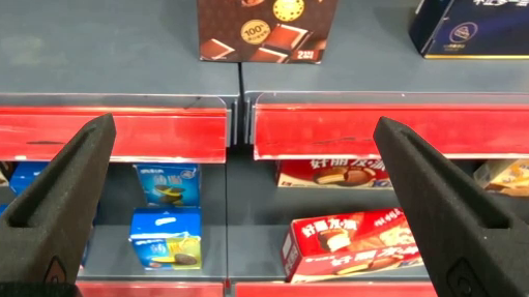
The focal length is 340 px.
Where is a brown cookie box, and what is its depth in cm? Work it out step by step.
Position in the image: (267, 2)
Opposite edges: (197, 7), (335, 7)
Size in pixels = 335 - 197 = 138 px
True size ≈ 8.4 cm
Depth = focal length * true size / size in pixels = 340 * 8.4 / 138 = 20.7 cm
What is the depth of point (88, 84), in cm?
23.1
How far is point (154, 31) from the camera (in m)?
0.272
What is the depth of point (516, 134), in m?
0.219
